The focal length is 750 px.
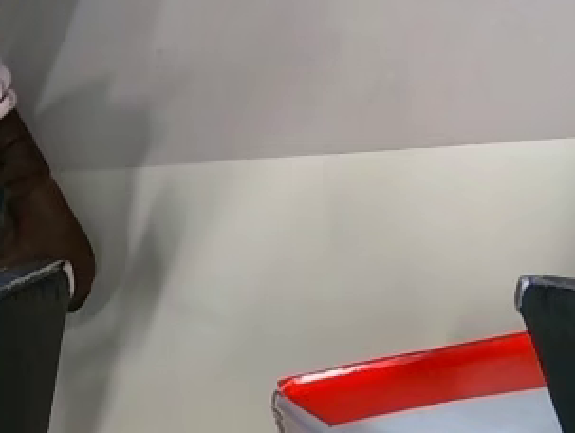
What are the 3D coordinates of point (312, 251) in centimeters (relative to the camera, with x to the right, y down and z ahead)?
(0.9, 1.3, 27.3)

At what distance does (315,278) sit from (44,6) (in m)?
0.298

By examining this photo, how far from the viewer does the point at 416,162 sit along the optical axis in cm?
27.7

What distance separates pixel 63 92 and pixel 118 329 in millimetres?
167

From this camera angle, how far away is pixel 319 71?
0.326m

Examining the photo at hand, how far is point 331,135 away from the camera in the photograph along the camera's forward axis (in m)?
0.303

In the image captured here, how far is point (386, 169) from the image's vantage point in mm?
280

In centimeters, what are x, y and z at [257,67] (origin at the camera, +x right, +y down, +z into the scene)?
(-1.4, -6.8, 34.5)

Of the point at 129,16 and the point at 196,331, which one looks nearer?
the point at 196,331

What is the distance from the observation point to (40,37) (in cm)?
45.0

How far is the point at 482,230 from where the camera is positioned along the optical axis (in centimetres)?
24.9

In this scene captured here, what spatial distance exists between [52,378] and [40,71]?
1.202 ft

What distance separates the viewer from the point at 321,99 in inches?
12.45

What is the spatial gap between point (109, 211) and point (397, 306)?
0.147 meters

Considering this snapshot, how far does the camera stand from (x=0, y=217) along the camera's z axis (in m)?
0.254

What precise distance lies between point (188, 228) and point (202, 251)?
0.015 metres

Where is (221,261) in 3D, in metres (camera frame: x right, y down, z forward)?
(-0.026, 0.017, 0.289)

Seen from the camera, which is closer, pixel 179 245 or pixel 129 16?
pixel 179 245

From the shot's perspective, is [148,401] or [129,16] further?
[129,16]

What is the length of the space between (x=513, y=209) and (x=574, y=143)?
0.031m

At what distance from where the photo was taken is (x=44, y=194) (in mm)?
312
